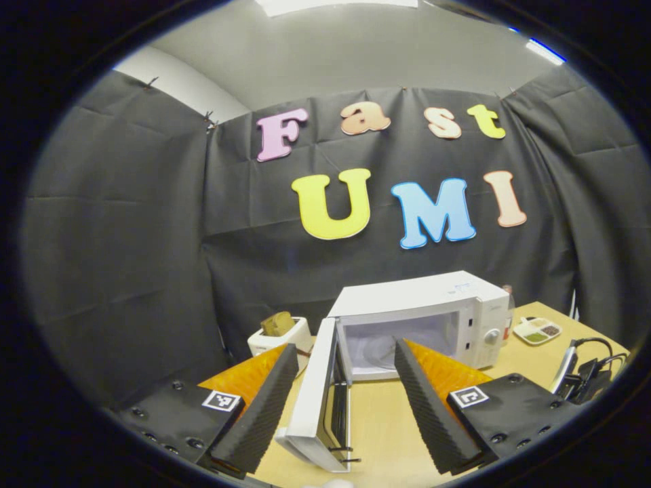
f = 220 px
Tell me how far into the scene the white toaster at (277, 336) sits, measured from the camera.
~59.1 centimetres
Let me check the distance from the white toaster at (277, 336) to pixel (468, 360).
~55.7 centimetres
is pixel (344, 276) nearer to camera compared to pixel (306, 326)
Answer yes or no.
no
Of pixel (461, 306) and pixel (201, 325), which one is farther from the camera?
pixel (201, 325)
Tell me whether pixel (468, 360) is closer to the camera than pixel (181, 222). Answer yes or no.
yes
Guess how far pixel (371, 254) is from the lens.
~89.7 centimetres
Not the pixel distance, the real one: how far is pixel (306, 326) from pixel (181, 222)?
~75.3 centimetres
